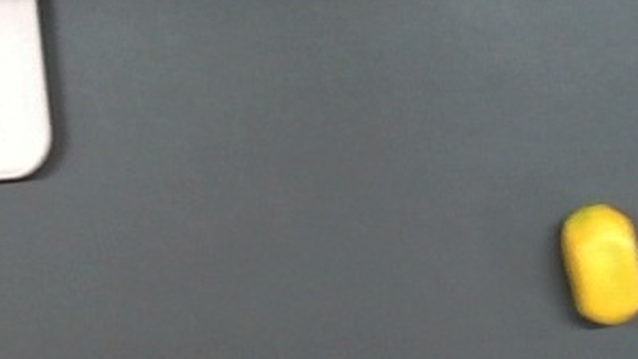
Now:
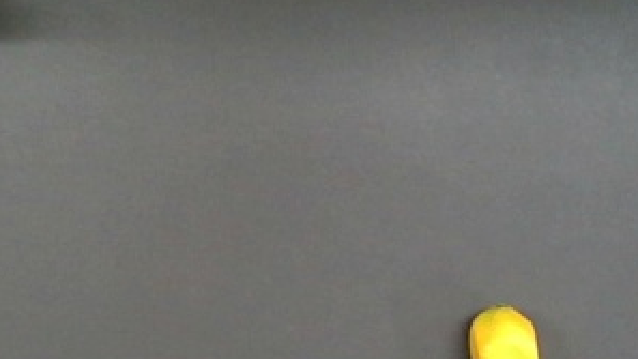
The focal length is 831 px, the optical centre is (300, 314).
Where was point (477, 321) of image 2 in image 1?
[570, 222]
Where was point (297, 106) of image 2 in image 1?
[370, 23]
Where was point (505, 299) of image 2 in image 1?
[599, 197]
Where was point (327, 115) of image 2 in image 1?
[401, 28]
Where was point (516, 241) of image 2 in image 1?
[605, 138]
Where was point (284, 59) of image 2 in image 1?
out of view
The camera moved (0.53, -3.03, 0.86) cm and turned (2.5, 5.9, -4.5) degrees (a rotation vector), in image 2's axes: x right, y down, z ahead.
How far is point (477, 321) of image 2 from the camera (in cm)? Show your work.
Match in image 1: (570, 222)
Lens distortion: small
With the camera's turn undone = (570, 222) rotated by (-2.5, -5.9, 4.5) degrees = (482, 278)
Parallax in y = 278 - 321 = -43 px
Pixels from centre = 278 - 314 = -36 px
Depth = (focal length * move down - pixels from centre * move ahead) / parallax = (831 * (-3.03) - (-36) * 0.86) / (-43) = (-2517.93 - (-30.96)) / (-43) = -2486.97 / (-43) = 57.8 cm
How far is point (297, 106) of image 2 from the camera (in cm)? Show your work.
Match in image 1: (370, 23)
Lens distortion: small
With the camera's turn undone = (370, 23) rotated by (-2.5, -5.9, 4.5) degrees = (305, 67)
Parallax in y = 67 - 106 = -39 px
Pixels from centre = 67 - 314 = -247 px
Depth = (focal length * move down - pixels from centre * move ahead) / parallax = (831 * (-3.03) - (-247) * 0.86) / (-39) = (-2517.93 - (-212.42)) / (-39) = -2305.51 / (-39) = 59.1 cm
